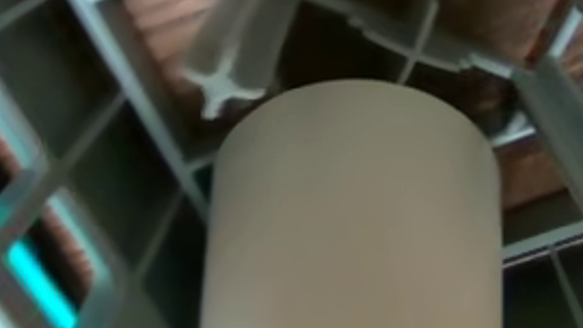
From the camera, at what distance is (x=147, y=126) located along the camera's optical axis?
0.20 meters

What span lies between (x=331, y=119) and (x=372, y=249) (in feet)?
0.11

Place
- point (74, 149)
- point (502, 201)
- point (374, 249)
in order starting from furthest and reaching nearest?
point (502, 201)
point (74, 149)
point (374, 249)

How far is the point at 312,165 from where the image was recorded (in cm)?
14.7

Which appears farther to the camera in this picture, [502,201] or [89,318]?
[502,201]

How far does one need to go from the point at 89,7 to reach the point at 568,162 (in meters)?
0.12

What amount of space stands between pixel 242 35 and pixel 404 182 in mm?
51

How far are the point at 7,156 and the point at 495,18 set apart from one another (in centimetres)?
15.1

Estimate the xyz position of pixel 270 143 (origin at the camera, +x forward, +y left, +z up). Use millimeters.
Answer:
(155, 4, 4)

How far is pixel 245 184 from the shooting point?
154 mm

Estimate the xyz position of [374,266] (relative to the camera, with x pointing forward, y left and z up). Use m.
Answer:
(0.132, -0.016, -0.019)

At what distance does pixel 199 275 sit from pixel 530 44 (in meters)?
0.11

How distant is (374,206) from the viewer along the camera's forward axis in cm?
13.9

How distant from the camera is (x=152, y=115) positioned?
0.19m

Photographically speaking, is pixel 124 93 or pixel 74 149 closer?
pixel 74 149

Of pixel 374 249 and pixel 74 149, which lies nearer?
pixel 374 249

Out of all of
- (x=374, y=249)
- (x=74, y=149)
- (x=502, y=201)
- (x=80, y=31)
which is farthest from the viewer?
(x=502, y=201)

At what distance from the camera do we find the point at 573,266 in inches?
7.62

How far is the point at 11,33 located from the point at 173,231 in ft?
0.22

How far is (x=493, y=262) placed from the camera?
151 millimetres

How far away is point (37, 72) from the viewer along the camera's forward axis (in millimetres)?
161

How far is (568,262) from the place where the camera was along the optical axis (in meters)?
0.20

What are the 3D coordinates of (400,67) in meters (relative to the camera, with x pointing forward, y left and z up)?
(0.176, -0.027, 0.024)
